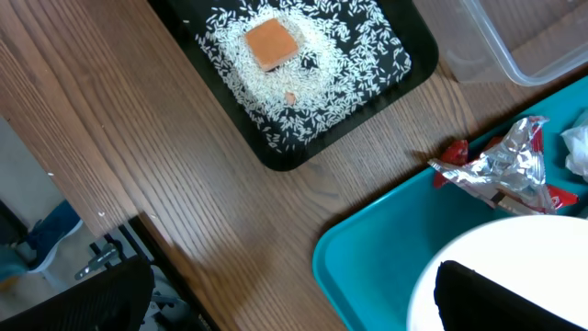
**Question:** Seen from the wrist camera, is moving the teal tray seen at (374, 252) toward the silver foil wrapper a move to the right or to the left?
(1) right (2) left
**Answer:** 1

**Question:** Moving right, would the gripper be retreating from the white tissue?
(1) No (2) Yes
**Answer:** 1

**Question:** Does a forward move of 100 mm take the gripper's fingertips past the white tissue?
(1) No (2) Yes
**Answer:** 1

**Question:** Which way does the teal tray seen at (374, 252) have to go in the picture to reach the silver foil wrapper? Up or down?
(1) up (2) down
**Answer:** 1

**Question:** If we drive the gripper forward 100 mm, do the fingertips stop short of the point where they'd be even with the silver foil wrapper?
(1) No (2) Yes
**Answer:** 2

